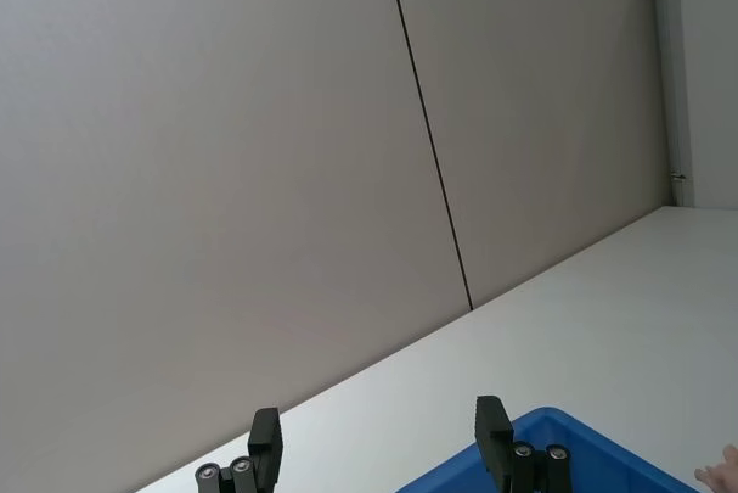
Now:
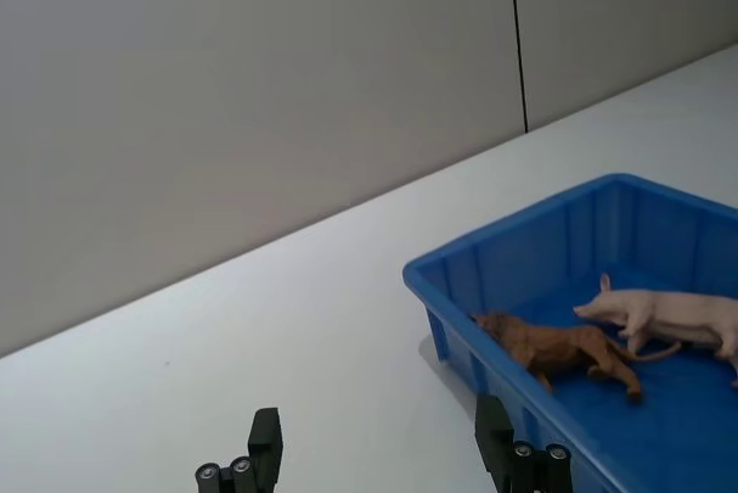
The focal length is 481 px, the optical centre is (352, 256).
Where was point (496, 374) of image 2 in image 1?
out of view
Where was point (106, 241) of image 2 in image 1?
[37, 471]
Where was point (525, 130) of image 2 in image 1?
[470, 308]
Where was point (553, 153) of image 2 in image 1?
[497, 338]
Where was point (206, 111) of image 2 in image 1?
[150, 328]
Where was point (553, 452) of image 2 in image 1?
on the gripper
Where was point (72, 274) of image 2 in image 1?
out of view
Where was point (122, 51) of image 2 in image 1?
[66, 283]
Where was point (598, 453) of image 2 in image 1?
out of view
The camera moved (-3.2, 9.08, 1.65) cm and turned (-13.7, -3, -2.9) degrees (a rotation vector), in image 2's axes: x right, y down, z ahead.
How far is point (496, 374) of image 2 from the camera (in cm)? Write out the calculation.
Same point in image 1: out of view, so can't triangulate
Depth ≈ 21.5 cm
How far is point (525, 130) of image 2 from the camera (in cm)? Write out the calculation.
Same point in image 1: (470, 308)
Lens distortion: small
Corrected for the turn = (470, 308) rotated by (13.7, 3, 2.9) degrees = (497, 199)
Parallax in y = 199 - 130 = 69 px
Pixels from centre = 199 - 256 = -57 px
Depth = (focal length · move down - pixels from centre · move ahead) / parallax = (481 · 9.08 - (-57) · 1.65) / 69 = (4367.48 - (-94.05)) / 69 = 4461.53 / 69 = 64.7 cm
